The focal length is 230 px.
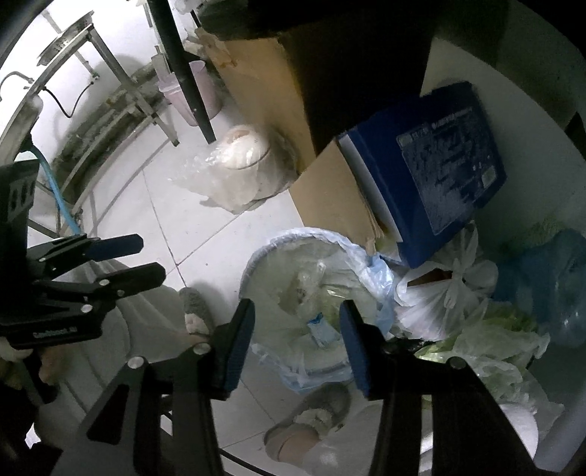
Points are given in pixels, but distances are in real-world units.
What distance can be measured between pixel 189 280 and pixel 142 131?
1.031 metres

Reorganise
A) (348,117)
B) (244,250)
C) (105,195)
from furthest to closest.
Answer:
(105,195) → (244,250) → (348,117)

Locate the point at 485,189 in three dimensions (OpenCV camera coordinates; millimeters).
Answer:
(286, -76, 250)

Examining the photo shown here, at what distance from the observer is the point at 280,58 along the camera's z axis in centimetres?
29.1

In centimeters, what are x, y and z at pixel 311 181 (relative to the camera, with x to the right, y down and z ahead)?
(3.1, -9.6, 38.5)

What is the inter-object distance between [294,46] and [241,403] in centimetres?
82.9

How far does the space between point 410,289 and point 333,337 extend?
0.197m

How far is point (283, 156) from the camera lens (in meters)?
0.630

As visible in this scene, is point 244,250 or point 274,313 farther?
point 244,250

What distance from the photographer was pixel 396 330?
1.155ft

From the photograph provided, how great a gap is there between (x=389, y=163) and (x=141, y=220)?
0.940 meters

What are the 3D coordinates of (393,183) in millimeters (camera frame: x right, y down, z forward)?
(108, -59, 228)

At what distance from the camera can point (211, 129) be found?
65.5cm

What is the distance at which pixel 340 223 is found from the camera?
1.138 ft

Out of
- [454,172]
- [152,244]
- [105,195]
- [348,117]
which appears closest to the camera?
[454,172]

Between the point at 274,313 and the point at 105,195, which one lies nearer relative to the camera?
the point at 274,313

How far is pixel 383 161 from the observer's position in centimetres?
22.3

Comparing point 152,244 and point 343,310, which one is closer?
point 343,310

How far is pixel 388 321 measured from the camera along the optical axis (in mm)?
283

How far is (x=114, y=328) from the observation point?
23.5 centimetres

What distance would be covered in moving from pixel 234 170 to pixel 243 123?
43.4 cm

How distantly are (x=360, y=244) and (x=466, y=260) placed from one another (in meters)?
0.193

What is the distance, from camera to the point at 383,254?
29.6 centimetres
